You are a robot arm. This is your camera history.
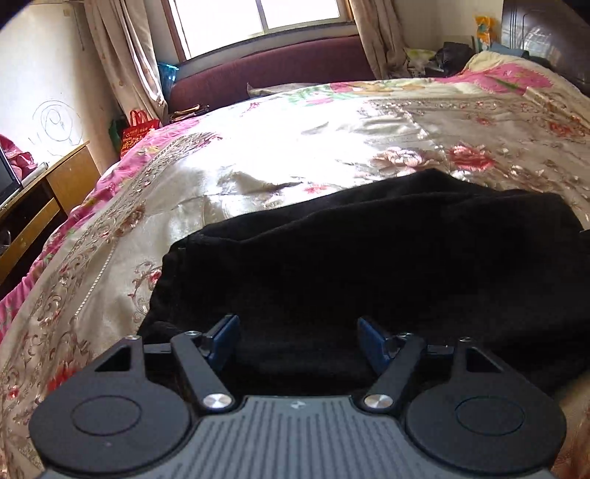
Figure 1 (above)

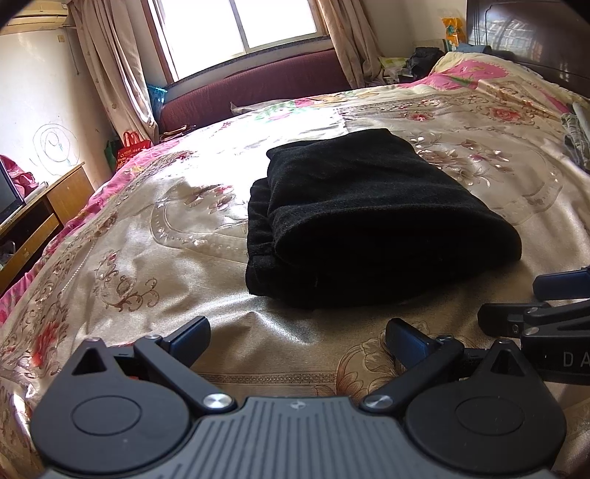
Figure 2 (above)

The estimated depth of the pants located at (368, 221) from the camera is 0.160 meters.
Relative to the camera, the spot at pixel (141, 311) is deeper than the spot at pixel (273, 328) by 0.078 meters.
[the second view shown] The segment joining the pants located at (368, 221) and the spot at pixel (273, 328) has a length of 0.091 meters.
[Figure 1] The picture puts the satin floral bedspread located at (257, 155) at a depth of 0.444 meters.
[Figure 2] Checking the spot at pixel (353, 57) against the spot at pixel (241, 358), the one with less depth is the spot at pixel (241, 358).
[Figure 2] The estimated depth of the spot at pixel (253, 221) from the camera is 0.251 meters.
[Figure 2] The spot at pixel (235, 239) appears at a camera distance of 0.293 meters.
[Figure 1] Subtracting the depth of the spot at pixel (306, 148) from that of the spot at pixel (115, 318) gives -0.219 meters.
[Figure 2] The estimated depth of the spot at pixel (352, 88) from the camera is 1.821 meters.
